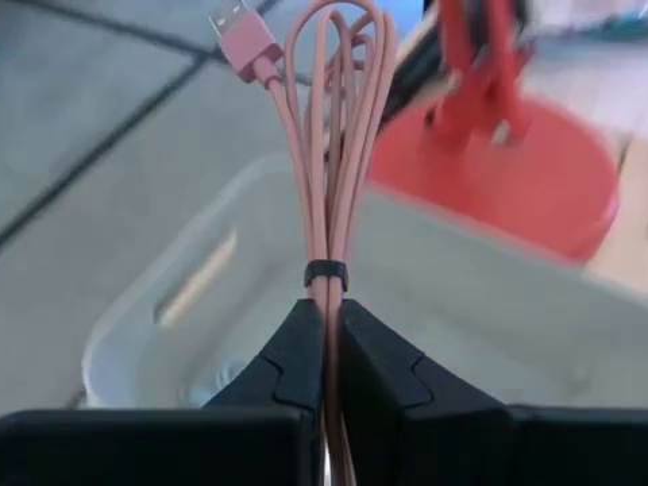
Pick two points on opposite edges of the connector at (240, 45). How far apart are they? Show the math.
True size ≈ 1.4 cm
Endpoints: (225, 55), (268, 28)
Size in pixels = √((268 − 225)² + (55 − 28)²) = 51 px
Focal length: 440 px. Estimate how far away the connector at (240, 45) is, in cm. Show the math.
Depth = focal length × true size / size in pixels = 440 × 1.4 / 51 = 12.1 cm
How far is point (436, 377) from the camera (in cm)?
6.7
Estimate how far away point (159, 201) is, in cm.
167.6
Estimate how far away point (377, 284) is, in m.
0.258
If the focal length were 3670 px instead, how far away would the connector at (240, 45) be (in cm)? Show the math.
Depth = focal length × true size / size in pixels = 3670 × 1.4 / 51 = 100.7 cm
